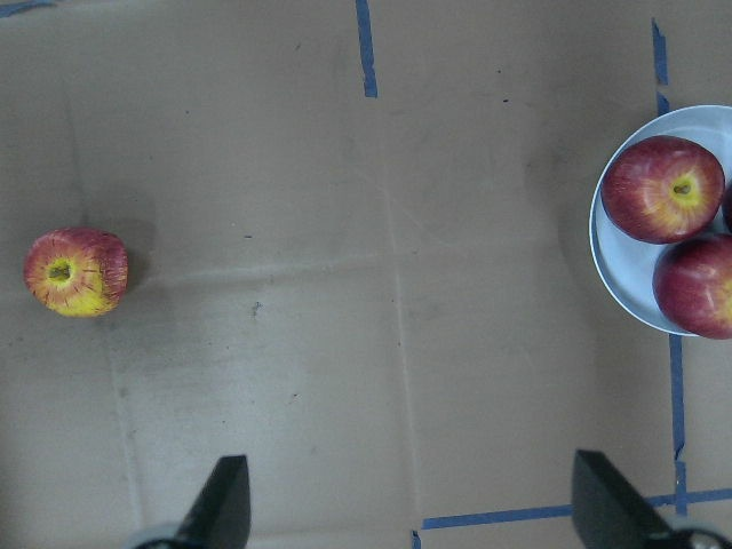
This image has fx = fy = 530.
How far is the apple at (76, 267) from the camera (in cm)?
39.1
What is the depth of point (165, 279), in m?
0.446
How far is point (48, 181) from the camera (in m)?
0.438
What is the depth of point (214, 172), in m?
0.437
